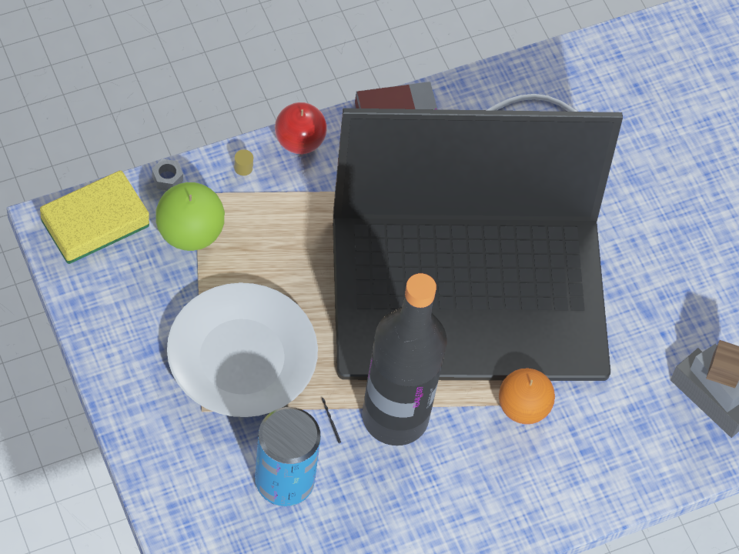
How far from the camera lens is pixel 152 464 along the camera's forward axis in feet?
8.19

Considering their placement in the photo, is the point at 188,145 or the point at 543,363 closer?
the point at 543,363

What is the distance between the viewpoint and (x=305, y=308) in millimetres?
2603

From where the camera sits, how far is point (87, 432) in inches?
126.49

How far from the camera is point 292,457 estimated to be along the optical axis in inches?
93.73

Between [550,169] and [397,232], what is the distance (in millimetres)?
196

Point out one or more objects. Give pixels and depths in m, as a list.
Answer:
- laptop (476, 235): 2.652 m
- sponge (95, 216): 2.610 m

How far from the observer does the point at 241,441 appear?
8.264ft

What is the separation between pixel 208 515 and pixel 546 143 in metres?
0.56

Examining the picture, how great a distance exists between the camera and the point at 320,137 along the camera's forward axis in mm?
2674

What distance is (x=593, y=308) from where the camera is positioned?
2618 millimetres

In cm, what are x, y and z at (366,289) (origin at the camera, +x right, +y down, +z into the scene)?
(-0.4, 1.5, 260.6)

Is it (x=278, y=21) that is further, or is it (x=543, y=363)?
(x=278, y=21)

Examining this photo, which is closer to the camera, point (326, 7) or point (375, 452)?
point (375, 452)

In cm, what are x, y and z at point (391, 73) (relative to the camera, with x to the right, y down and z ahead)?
(3.4, -31.8, 354.9)

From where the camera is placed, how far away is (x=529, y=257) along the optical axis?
2643mm

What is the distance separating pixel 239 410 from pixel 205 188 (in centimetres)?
26.5

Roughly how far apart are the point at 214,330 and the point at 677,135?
62.6cm
